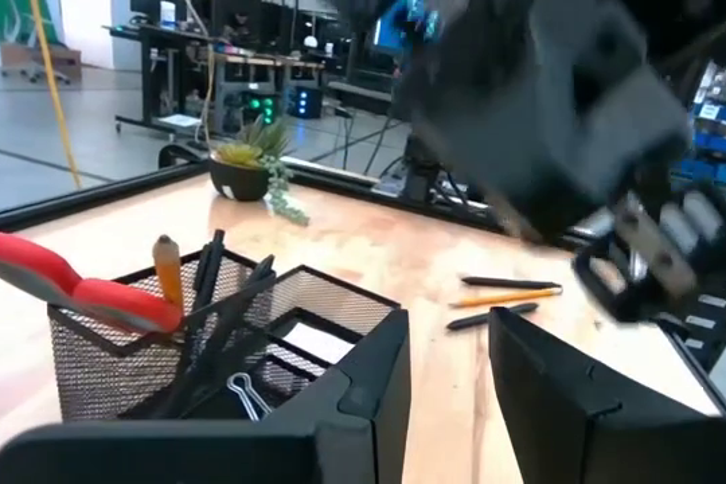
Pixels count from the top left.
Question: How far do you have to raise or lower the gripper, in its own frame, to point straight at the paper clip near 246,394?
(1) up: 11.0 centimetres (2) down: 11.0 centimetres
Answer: 2

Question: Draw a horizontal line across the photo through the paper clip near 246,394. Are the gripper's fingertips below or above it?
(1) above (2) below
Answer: 1

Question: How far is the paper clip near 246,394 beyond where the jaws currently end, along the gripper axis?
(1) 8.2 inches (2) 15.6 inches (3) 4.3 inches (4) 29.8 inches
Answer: 3

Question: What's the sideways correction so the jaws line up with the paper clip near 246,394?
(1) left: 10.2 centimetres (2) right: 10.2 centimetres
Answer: 1

